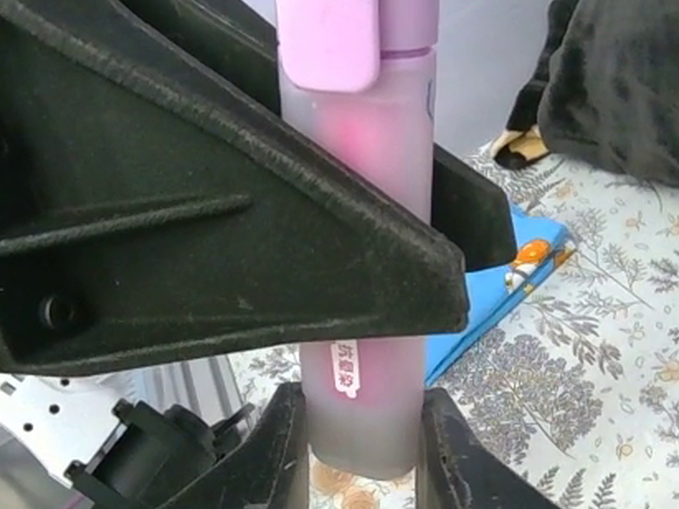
The point at (222, 57) vs the point at (585, 478): is the first one farther from the camera?
[1] No
[2] Yes
=> [1] No
Please identify which of the point at (266, 314) and the point at (230, 382) is nearest the camera.
[1] the point at (266, 314)
[2] the point at (230, 382)
=> [1] the point at (266, 314)
In this photo, does the point at (60, 197) lie less than 2 in from the point the shot was taken from?
[1] No
[2] Yes
=> [1] No
Does the point at (166, 90) appear closer to the camera than the point at (321, 371) in this picture?
[1] Yes
[2] No
=> [1] Yes
